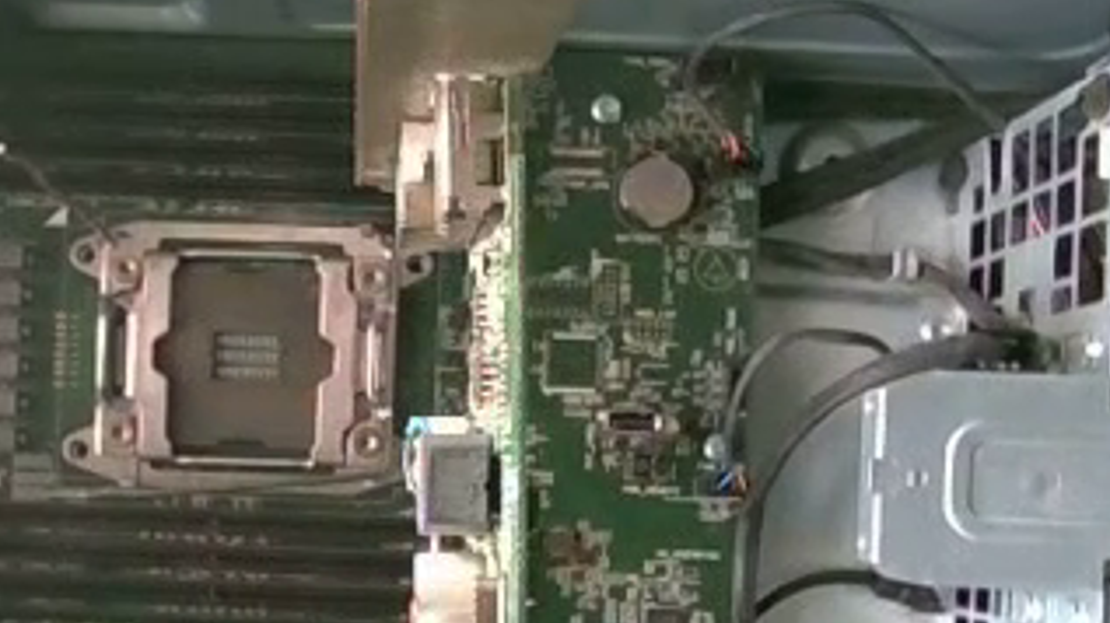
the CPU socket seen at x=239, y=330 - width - 82 mm
